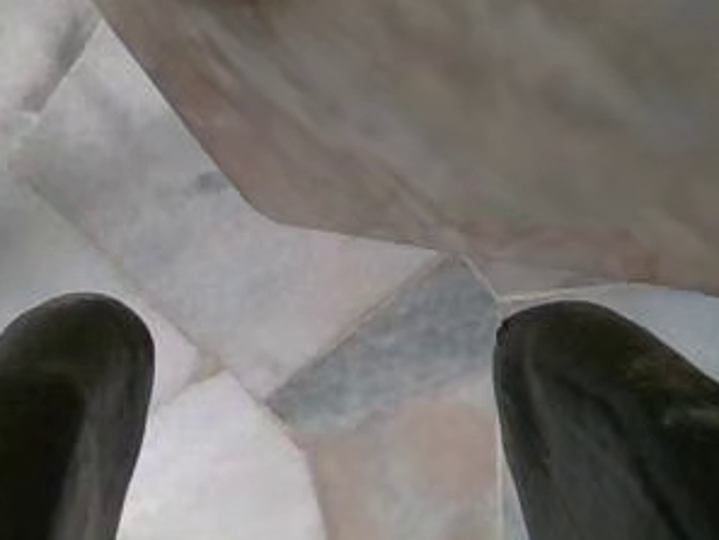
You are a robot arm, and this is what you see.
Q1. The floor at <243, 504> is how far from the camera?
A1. Roughly 65.8 centimetres

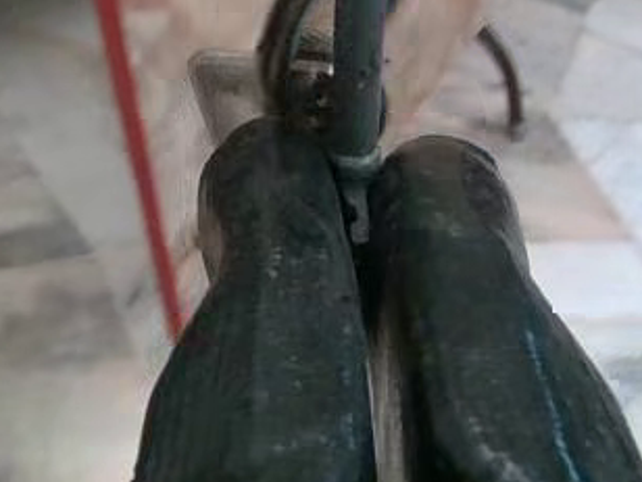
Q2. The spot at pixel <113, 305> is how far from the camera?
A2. Roughly 96.0 centimetres

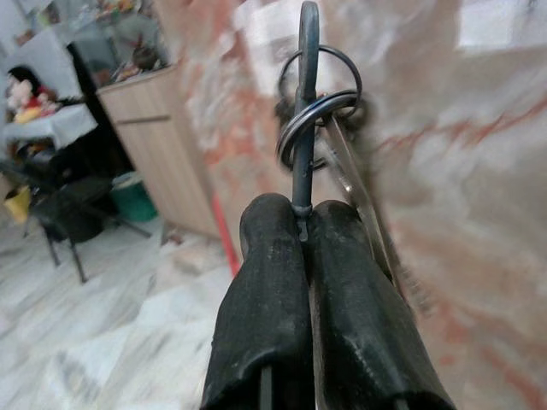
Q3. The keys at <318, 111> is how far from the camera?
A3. Roughly 9.1 centimetres

